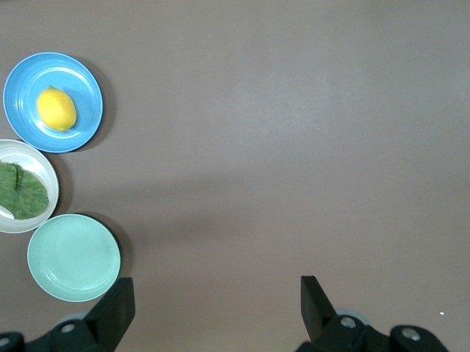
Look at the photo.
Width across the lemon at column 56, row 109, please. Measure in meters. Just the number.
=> 0.063
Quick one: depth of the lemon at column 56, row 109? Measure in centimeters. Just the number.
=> 53.4
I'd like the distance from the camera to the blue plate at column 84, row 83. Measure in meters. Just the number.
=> 0.577
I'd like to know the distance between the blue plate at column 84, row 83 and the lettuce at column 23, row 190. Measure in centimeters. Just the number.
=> 26.3
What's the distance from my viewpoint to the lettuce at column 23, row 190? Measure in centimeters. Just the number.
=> 60.0
